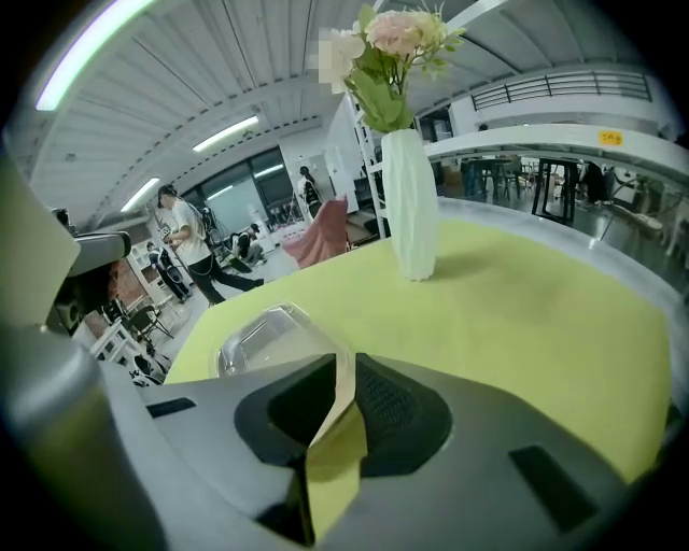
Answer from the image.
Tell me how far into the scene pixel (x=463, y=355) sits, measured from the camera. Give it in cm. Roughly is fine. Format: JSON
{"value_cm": 13}

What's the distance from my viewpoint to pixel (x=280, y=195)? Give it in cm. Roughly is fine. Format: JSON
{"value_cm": 395}

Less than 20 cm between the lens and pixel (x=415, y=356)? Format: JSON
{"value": true}

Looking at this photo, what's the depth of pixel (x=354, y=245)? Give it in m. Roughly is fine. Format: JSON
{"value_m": 2.61}

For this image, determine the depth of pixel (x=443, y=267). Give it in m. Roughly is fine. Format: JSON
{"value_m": 0.26}

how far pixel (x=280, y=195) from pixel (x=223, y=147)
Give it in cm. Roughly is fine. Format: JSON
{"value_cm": 190}

